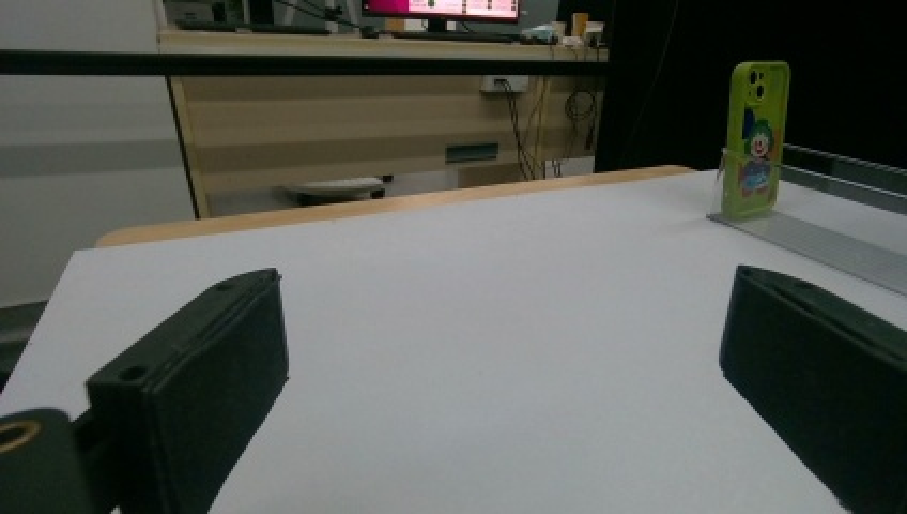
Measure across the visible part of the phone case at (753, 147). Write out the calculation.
Real size ≈ 14.4 cm
Endpoints: (747, 214), (762, 63)
Size in pixels = √((762 − 747)² + (214 − 63)²) = 152 px
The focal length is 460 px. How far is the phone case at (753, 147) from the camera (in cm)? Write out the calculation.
Depth = focal length × real size ÷ size in pixels = 460 × 14.4 ÷ 152 = 43.6 cm
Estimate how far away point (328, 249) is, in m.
0.376
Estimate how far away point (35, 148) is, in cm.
109.7
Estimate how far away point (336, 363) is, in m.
0.251
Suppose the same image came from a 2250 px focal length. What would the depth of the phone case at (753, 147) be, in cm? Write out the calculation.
Depth = focal length × real size ÷ size in pixels = 2250 × 14.4 ÷ 152 = 213.2 cm
